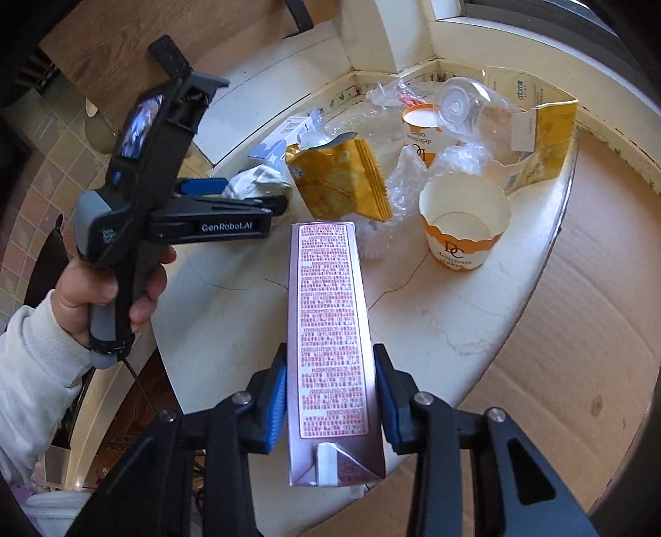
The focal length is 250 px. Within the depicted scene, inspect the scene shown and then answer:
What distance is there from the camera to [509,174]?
136 millimetres

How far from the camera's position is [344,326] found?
10.7cm

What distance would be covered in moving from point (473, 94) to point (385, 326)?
178 mm

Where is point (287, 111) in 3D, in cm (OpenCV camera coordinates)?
(-5.8, -23.0, 27.8)

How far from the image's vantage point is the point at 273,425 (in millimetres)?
68

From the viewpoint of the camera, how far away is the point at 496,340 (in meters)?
0.133

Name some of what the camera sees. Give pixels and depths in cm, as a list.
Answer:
- round cream table [231,314]: 21.1 cm
- paper wad [256,182]: 22.0 cm
- long pink carton [331,314]: 11.0 cm

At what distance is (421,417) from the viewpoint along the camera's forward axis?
0.069 metres

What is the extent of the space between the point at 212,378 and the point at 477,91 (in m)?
0.308

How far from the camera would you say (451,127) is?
0.148 meters

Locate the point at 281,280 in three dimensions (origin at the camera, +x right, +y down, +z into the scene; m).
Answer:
(-0.042, -0.003, 0.208)

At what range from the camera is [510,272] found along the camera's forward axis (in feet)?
0.480

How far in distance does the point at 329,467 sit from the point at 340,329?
0.186ft

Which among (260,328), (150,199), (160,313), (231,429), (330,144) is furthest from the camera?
(160,313)

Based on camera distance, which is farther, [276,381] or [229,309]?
[229,309]

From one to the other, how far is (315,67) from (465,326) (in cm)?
36.6

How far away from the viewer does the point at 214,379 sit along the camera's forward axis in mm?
190
